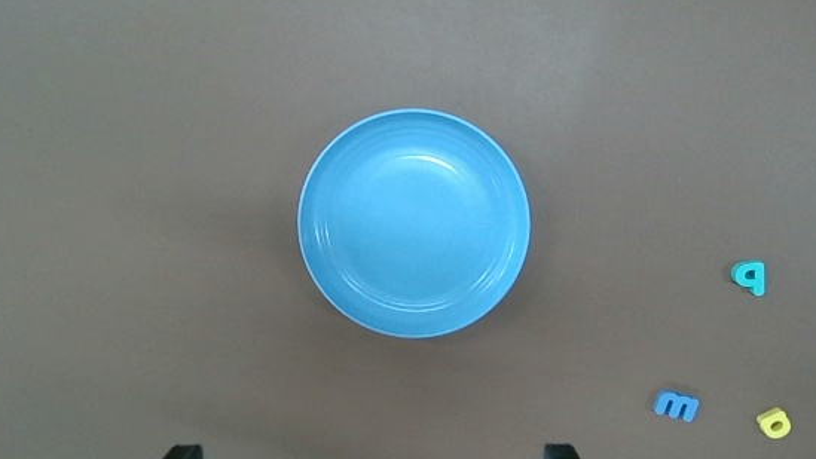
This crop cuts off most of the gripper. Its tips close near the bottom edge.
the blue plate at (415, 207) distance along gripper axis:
0.346 m
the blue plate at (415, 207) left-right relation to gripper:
right
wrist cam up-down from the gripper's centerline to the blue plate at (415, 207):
up 0.060 m
